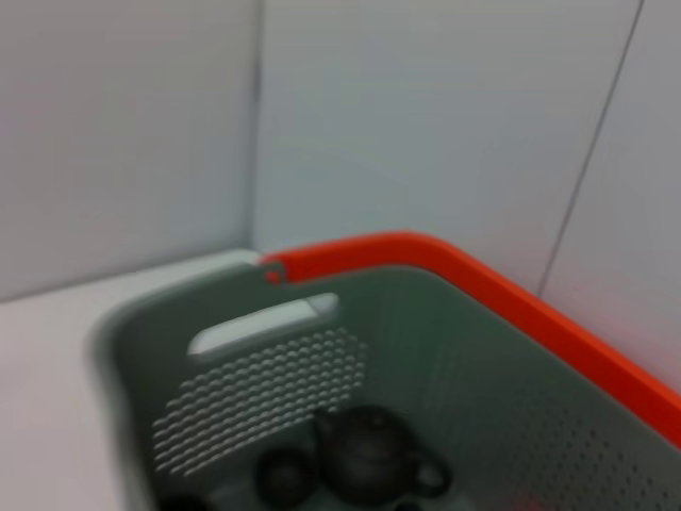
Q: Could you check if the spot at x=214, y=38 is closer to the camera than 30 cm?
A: No
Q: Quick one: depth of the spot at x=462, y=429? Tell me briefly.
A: Estimated at 50.0 cm.
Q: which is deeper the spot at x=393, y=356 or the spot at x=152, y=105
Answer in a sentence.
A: The spot at x=152, y=105 is farther.
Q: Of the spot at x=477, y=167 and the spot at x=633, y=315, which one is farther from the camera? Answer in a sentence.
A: The spot at x=477, y=167 is farther.
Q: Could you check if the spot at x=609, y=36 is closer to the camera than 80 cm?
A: Yes
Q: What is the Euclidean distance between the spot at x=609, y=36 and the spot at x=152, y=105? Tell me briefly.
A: Straight line: 43.7 cm.
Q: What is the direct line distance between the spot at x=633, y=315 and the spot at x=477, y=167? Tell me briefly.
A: 15.2 cm or so.
